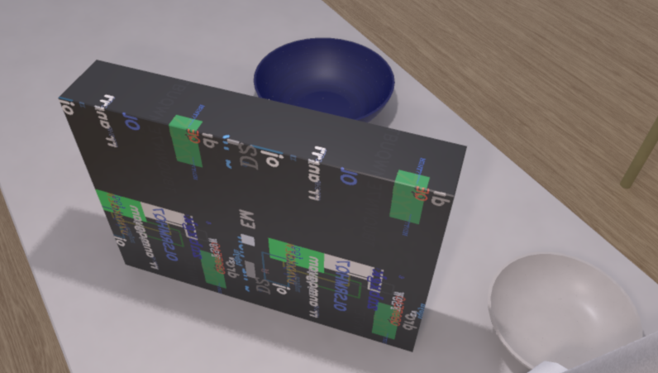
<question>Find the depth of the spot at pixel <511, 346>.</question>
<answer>Close to 551 mm.</answer>
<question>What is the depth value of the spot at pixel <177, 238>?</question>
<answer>The camera is 552 mm from the spot at pixel <177, 238>.</answer>
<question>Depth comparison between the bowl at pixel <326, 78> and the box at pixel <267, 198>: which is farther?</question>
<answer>The bowl is further away.</answer>
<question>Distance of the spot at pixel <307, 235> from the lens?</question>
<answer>It's roughly 483 mm from the lens.</answer>
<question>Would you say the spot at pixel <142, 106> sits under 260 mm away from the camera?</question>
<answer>no</answer>
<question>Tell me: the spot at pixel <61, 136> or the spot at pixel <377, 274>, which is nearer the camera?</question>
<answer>Closer: the spot at pixel <377, 274></answer>
